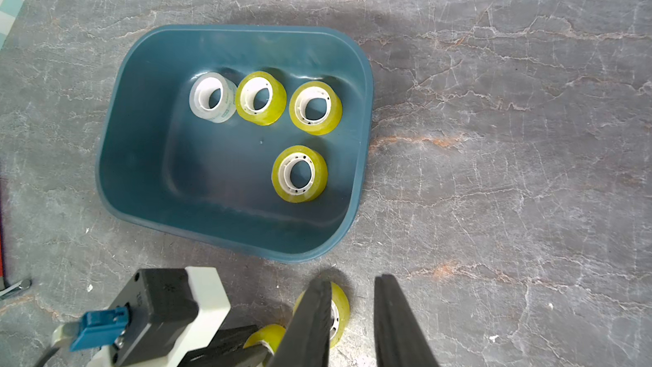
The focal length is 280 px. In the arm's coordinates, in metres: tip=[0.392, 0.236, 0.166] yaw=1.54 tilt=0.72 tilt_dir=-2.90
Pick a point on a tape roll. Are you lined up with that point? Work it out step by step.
Tape roll: pixel (296, 155)
Where the gripper would land, going straight down: (393, 247)
Error right in the picture ~ -0.086 m
Error up in the picture ~ 0.074 m
Picture right, in the arm's axes = (cos(yaw), sin(yaw)) = (cos(1.54), sin(1.54)) = (0.031, 1.000)
Picture up, in the arm's axes = (-sin(yaw), cos(yaw)) = (-1.000, 0.031)
Move = error right * picture right + error up * picture up = -0.086 * (0.031, 1.000) + 0.074 * (-1.000, 0.031) = (-0.077, -0.084) m
Target = tip + move = (0.392, 0.236) + (-0.077, -0.084) = (0.315, 0.152) m
Length of the move = sqrt((-0.077)**2 + (-0.084)**2) = 0.114 m
Lined up (within 0.02 m)? 0.114 >= 0.02, so no
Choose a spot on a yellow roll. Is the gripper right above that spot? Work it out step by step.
Yellow roll: pixel (312, 91)
Where the gripper would land, going straight down: (393, 247)
Error right in the picture ~ -0.072 m
Error up in the picture ~ 0.131 m
Picture right, in the arm's axes = (cos(yaw), sin(yaw)) = (cos(1.54), sin(1.54)) = (0.031, 1.000)
Picture up, in the arm's axes = (-sin(yaw), cos(yaw)) = (-1.000, 0.031)
Move = error right * picture right + error up * picture up = -0.072 * (0.031, 1.000) + 0.131 * (-1.000, 0.031) = (-0.133, -0.068) m
Target = tip + move = (0.392, 0.236) + (-0.133, -0.068) = (0.259, 0.168) m
Length of the move = sqrt((-0.133)**2 + (-0.068)**2) = 0.149 m
Lined up (within 0.02 m)? 0.149 >= 0.02, so no
